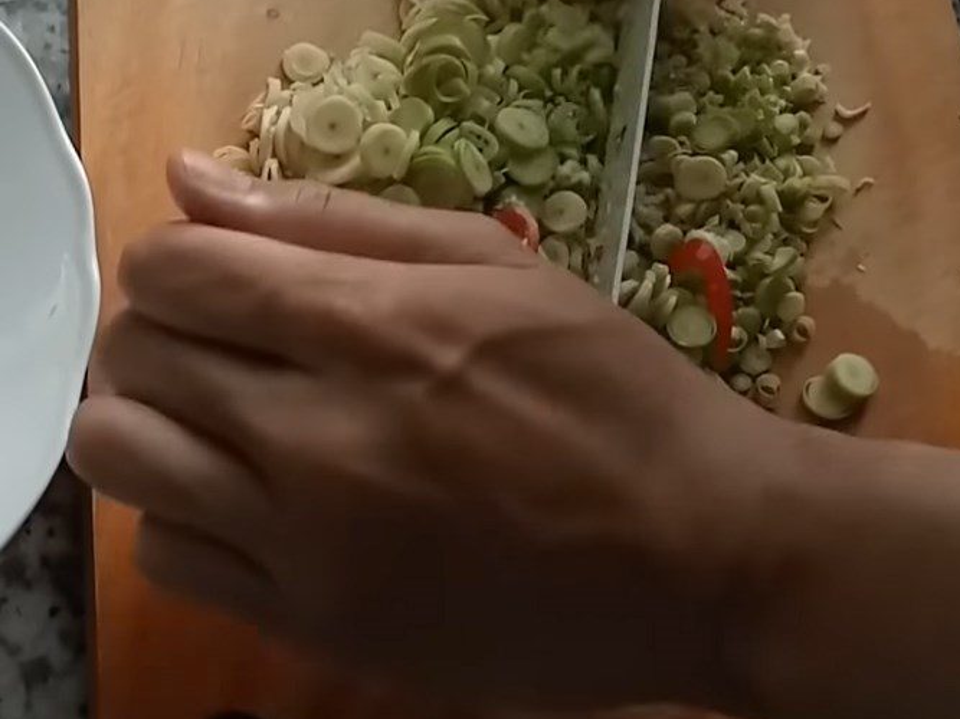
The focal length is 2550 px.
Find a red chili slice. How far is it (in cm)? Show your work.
Pixel: (714, 291)
Edge pixels: (691, 239), (726, 368)
Apparent size = √((726 - 691)² + (368 - 239)²) = 134 px
True size ≈ 3.5 cm
Distance = focal length × true size / apparent size = 2550 × 3.5 / 134 = 66.6 cm
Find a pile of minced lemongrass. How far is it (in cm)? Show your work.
Pixel: (550, 111)
Edge pixels: (291, 48), (826, 220)
Apparent size = √((826 - 291)² + (220 - 48)²) = 562 px
True size ≈ 15.0 cm
Distance = focal length × true size / apparent size = 2550 × 15.0 / 562 = 68.1 cm
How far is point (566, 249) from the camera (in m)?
0.66
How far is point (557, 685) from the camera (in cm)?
54.9
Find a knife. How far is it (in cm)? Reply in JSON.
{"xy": [631, 82], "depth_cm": 66.0}
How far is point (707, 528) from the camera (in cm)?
53.9
